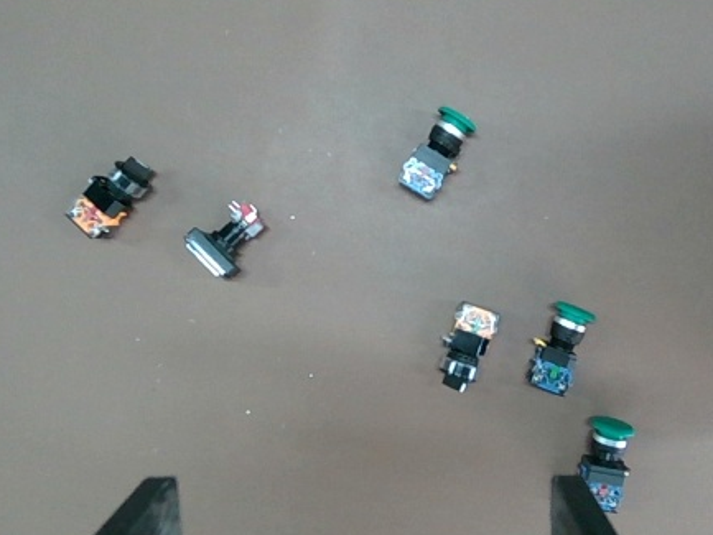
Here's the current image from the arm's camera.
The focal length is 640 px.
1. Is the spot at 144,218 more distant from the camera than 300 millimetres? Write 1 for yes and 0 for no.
1
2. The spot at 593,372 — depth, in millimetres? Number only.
569
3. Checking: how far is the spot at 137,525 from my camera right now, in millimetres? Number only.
132
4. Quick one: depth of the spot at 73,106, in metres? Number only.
0.603
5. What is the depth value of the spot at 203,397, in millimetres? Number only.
599
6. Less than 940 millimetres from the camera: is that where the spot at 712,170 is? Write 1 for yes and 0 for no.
1
